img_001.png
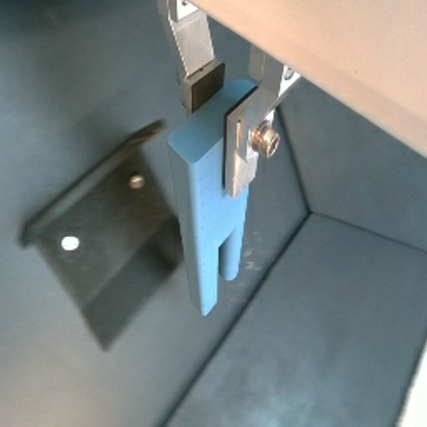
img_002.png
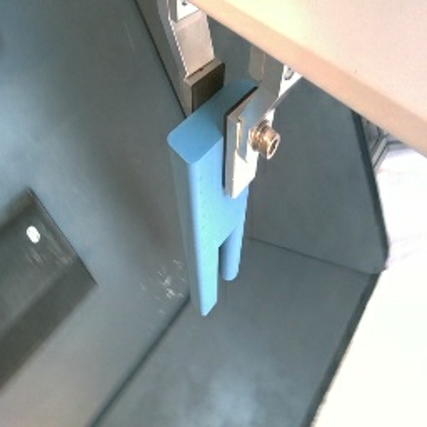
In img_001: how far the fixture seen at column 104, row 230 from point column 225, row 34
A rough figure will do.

About 24 centimetres.

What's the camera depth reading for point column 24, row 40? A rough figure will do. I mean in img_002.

It's about 28 centimetres away.

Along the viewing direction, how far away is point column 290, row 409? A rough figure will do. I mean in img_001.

Somewhere near 32 centimetres.

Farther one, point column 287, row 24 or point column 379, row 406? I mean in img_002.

Point column 379, row 406 is the farther one.

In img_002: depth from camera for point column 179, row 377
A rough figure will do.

The depth is 36 centimetres.

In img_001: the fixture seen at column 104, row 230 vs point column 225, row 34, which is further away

Point column 225, row 34 is the farther one.

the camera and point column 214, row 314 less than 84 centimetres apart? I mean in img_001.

yep

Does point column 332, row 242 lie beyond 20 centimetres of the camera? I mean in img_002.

yep

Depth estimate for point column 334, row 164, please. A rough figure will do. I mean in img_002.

Somewhere near 38 centimetres.

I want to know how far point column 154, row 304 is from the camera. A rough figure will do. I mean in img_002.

Roughly 38 centimetres from the viewpoint.

